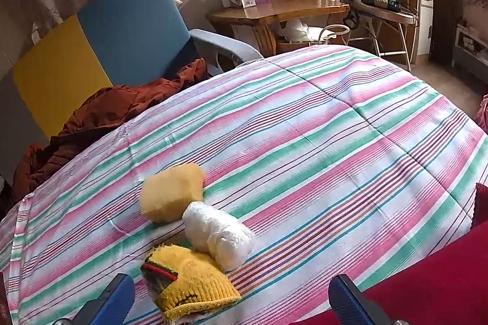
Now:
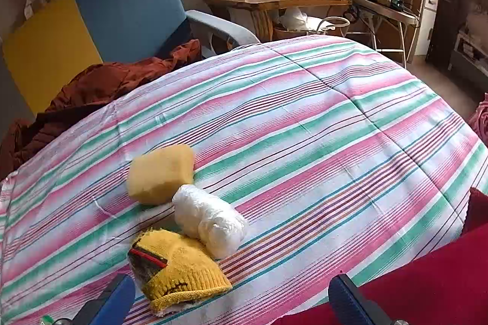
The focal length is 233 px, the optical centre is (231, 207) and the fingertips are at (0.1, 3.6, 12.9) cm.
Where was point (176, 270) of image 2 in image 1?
[186, 282]
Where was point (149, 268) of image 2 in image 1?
[161, 281]
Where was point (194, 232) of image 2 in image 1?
[204, 247]
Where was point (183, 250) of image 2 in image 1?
[192, 264]
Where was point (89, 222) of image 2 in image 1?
[105, 240]
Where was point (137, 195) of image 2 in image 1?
[150, 213]
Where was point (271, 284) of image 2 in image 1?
[280, 294]
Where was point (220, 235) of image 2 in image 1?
[228, 248]
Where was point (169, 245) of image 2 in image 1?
[179, 259]
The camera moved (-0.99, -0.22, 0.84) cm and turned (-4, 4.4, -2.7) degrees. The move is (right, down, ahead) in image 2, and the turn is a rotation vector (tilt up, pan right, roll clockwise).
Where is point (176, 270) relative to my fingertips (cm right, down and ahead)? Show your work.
In image 1: (186, 282)
Lens distortion: small
Corrected for the turn = (186, 282) rotated by (4, -4.4, 2.7) degrees = (165, 263)
Parallax in x = 165 - 176 = -11 px
Pixels from centre = 165 - 231 = -66 px
Depth = (focal length * move right - pixels from centre * move ahead) / parallax = (233 * (-0.99) - (-66) * 0.84) / (-11) = (-230.67 - (-55.44)) / (-11) = -175.23 / (-11) = 15.9 cm
Right of the camera ~ -3.9 cm
Down from the camera ~ 4.5 cm
From the fingertips = (right, down, depth) - fingertips = (-3.9, 4.5, 15.9) - (0.1, 3.6, 12.9) = (-4.0, 0.9, 3.0) cm
Between the fingers? no
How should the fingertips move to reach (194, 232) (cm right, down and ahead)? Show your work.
In image 1: (204, 247)
Lens distortion: small
Corrected for the turn = (204, 247) rotated by (4, -4.4, 2.7) degrees = (185, 229)
Parallax in x = 185 - 194 = -9 px, too small to triangulate
Depth by eye ~ 20.0 cm
Right of the camera = (x - centre x) * depth / focal length = (194 - 231) * 20.0 / 233 = -3.2 cm
Down from the camera = (y - centre y) * depth / focal length = (232 - 207) * 20.0 / 233 = 2.1 cm
From the fingertips = (right, down, depth) - fingertips = (-3.2, 2.1, 20.0) - (0.1, 3.6, 12.9) = (-3.3, -1.5, 7.1) cm
Between the fingers? no
